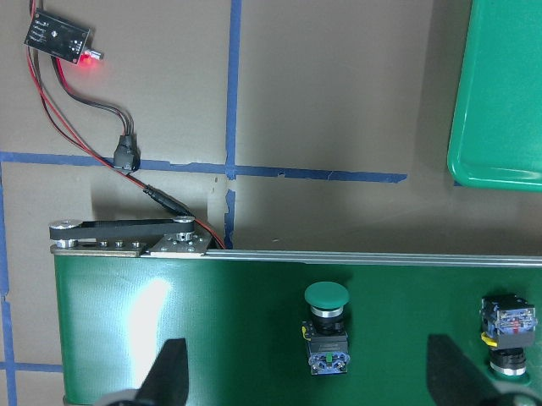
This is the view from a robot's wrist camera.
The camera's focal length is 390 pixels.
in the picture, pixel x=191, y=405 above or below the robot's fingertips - below
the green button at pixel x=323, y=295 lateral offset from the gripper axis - right: 1.2 in
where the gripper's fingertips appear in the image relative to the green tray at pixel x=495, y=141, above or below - below
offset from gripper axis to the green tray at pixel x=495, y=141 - right: 8.6 in, up: 3.7 in
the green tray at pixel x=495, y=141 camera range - 16.1 in
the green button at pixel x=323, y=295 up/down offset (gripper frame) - down: 1.6 in
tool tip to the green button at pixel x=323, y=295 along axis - 7.0 in
